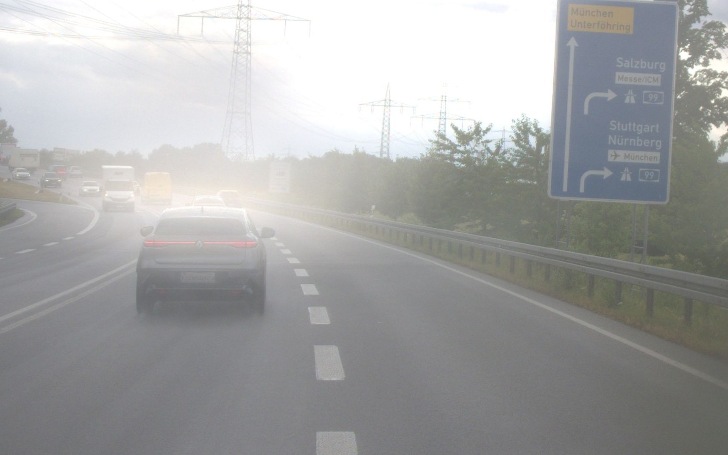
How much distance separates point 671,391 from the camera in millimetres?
12155

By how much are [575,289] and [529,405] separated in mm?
15224

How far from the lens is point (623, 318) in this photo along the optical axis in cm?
2013

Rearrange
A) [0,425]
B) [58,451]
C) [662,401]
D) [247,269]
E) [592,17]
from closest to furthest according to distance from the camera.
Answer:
[58,451] < [0,425] < [662,401] < [247,269] < [592,17]

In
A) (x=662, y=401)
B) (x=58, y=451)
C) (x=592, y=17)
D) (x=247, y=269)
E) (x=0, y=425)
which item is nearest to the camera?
(x=58, y=451)

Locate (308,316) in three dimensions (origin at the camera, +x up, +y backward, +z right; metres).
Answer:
(-1.21, -19.68, -0.75)

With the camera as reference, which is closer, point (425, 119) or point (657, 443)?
point (657, 443)

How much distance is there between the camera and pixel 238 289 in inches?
736

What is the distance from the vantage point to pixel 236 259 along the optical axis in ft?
61.5

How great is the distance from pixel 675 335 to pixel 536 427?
25.1 ft

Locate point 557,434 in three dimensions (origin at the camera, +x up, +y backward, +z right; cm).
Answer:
(-139, -981, 131)

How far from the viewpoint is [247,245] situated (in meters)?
18.7

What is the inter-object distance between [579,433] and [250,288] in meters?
9.30

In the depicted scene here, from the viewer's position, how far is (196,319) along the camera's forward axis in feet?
61.2

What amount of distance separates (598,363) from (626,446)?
5006 millimetres

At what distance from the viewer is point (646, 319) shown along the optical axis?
1949 centimetres

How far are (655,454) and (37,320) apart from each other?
11.5 meters

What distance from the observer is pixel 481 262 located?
3603cm

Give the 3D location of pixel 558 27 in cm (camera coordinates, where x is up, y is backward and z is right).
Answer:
(451, -3306, 441)

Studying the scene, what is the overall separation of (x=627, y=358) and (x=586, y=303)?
8221 millimetres

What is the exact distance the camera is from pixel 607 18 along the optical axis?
108 feet

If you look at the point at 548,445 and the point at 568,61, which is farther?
the point at 568,61

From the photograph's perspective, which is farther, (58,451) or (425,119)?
(425,119)
